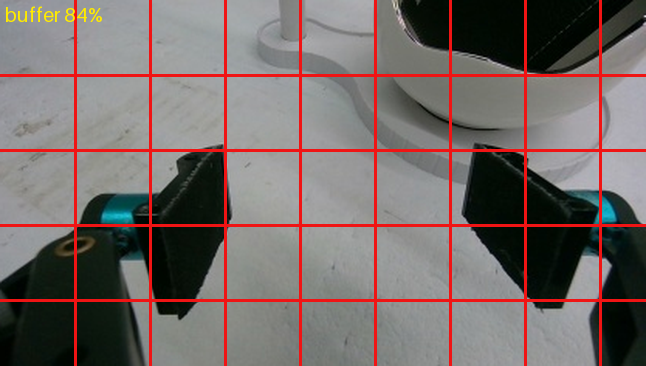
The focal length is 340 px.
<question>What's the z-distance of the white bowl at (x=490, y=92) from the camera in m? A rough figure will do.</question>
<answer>The white bowl at (x=490, y=92) sits about 0.15 meters away.</answer>
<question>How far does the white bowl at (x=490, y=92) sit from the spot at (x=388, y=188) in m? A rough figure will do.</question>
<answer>It's about 0.07 meters.</answer>
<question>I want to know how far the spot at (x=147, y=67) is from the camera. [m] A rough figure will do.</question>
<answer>That's 0.26 meters.</answer>
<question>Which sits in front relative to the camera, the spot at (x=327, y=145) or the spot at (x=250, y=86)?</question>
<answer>The nearer one is the spot at (x=327, y=145).</answer>
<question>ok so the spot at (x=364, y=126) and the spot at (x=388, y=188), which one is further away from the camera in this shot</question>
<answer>It would be the spot at (x=364, y=126).</answer>
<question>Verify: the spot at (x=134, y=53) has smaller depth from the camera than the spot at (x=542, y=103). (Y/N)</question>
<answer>N.</answer>
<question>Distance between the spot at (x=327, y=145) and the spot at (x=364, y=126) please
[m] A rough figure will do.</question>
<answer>0.03 meters</answer>
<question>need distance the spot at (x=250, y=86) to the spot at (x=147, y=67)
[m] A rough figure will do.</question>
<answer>They're about 0.09 meters apart.</answer>
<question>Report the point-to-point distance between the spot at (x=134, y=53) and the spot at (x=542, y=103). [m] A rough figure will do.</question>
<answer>It's about 0.29 meters.</answer>
